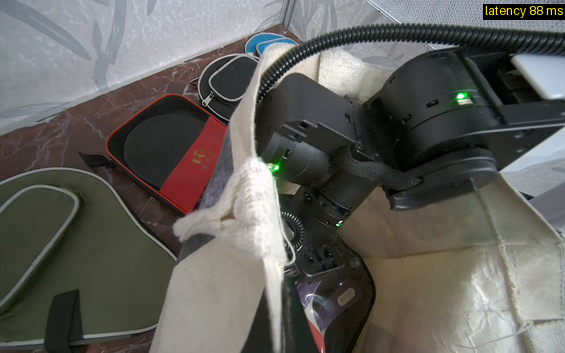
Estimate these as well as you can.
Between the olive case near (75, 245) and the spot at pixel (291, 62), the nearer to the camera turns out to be the spot at pixel (291, 62).
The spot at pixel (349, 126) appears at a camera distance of 133 mm.
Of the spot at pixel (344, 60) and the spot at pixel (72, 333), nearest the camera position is the spot at pixel (344, 60).
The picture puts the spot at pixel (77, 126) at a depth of 340 mm.
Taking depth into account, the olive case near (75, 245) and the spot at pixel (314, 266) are 312 mm apart.
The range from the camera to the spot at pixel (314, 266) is 198 mm.
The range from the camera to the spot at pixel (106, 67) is 387 mm.
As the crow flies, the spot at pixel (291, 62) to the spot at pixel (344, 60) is 56 mm.
